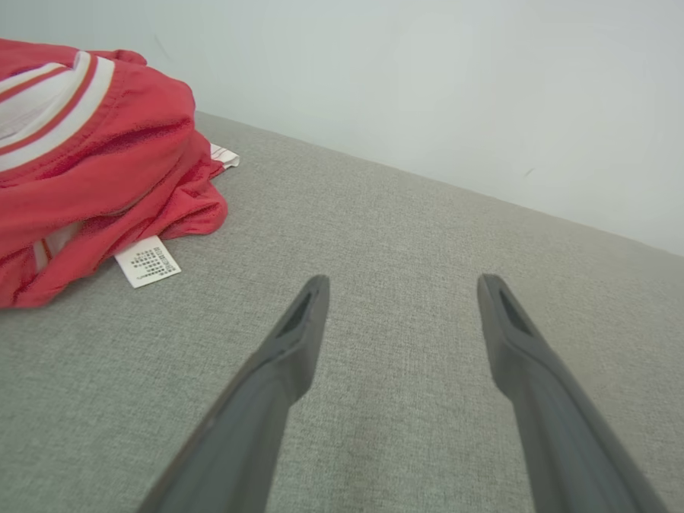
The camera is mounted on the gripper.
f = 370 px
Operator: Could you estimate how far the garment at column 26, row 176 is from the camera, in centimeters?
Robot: 21.2 centimeters or so.
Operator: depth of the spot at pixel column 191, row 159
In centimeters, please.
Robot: Approximately 27.8 centimeters.
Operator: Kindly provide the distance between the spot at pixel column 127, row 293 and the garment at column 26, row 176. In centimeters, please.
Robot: I'd say 7.7 centimeters.
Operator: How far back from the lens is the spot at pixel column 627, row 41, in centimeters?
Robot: About 45.8 centimeters from the camera.
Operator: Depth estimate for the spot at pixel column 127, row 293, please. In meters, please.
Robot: Maybe 0.224 meters.
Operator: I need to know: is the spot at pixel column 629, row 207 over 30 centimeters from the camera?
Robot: Yes.
